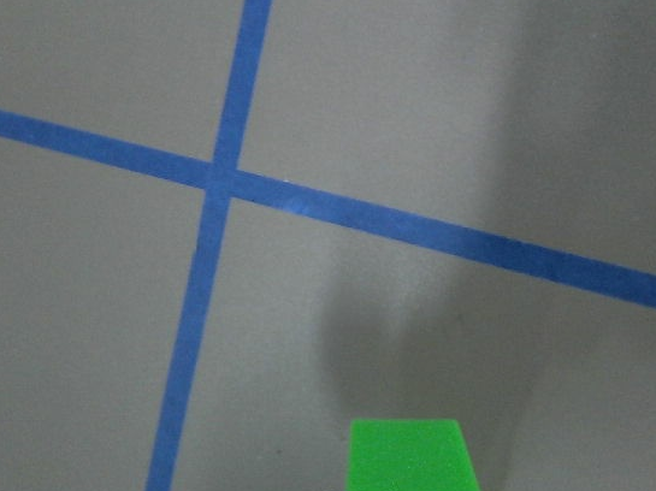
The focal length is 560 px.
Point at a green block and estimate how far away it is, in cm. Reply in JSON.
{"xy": [408, 462], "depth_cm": 13.6}
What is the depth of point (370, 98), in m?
0.186
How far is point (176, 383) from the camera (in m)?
0.206
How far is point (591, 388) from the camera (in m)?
0.177
